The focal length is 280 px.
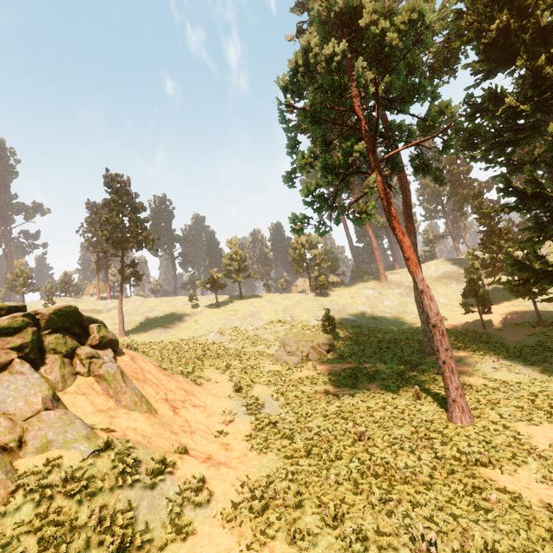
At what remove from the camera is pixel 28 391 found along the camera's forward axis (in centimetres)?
1006

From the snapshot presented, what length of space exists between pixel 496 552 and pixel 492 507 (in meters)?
1.67

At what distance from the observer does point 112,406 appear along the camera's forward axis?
11927 mm

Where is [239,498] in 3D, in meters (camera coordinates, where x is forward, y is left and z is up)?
(8.84, 1.19, -7.08)

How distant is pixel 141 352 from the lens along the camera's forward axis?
1774cm

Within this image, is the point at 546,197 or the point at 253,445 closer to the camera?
the point at 253,445

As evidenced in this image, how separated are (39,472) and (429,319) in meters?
16.0

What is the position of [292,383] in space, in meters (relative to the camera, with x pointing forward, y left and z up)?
(19.47, -1.09, -7.51)

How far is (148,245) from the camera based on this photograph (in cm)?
4018

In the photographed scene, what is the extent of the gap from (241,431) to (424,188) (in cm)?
8561

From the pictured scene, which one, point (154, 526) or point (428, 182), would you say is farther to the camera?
point (428, 182)

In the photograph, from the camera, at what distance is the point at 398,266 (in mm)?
79811

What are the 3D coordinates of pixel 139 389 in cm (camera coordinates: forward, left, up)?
(1356, 670, -553)

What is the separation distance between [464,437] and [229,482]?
9.94 m

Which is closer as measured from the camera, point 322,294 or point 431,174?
point 431,174

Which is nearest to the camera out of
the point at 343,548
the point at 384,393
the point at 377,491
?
the point at 343,548

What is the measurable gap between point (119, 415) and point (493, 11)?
31.3 m

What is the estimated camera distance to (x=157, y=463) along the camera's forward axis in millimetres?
9151

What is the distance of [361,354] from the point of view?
25735 millimetres

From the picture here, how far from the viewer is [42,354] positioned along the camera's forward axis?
39.5 ft

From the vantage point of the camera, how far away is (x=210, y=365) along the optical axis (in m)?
22.1

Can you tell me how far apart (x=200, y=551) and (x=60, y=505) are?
387cm

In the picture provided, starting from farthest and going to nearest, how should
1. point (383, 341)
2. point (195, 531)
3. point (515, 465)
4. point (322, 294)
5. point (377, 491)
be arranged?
point (322, 294) > point (383, 341) > point (515, 465) > point (377, 491) > point (195, 531)
